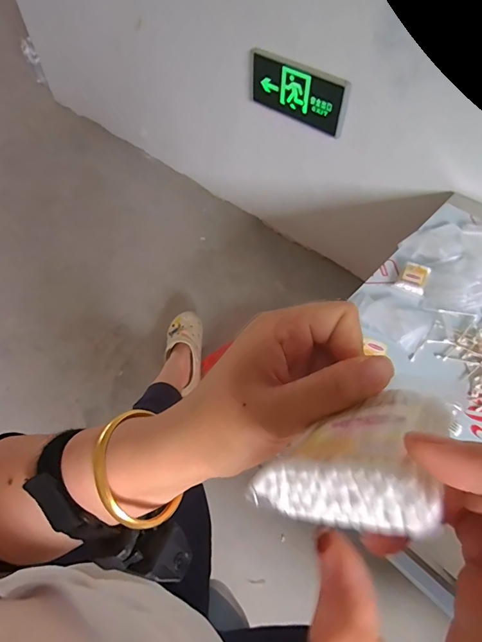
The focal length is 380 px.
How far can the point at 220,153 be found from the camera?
162.7 centimetres

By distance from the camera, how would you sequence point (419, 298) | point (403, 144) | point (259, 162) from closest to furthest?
1. point (419, 298)
2. point (403, 144)
3. point (259, 162)

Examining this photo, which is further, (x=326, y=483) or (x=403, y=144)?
(x=403, y=144)

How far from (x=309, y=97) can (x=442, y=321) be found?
80.9 cm

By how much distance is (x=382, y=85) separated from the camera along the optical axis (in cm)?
103.3

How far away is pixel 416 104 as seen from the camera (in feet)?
3.374

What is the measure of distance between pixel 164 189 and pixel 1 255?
2.428ft

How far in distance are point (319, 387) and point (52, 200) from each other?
75.74 inches

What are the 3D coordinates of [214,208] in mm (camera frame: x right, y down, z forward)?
(-120, -503, 1725)

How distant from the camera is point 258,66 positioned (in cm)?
123.3

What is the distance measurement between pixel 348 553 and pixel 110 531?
168mm

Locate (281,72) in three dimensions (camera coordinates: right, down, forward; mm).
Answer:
(122, -757, 1172)

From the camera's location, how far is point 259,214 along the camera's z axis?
1663 mm

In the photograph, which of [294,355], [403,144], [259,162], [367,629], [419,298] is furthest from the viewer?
[259,162]

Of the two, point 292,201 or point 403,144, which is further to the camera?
point 292,201

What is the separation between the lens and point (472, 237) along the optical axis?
892 mm

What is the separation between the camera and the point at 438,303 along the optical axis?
0.781m

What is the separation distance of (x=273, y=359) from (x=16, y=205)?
194.6 cm

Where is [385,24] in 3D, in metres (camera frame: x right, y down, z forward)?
(0.350, -0.722, 0.934)

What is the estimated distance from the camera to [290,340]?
192 millimetres

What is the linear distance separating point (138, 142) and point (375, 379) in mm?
2050

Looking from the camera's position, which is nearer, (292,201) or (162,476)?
(162,476)

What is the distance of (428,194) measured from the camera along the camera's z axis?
1.145m
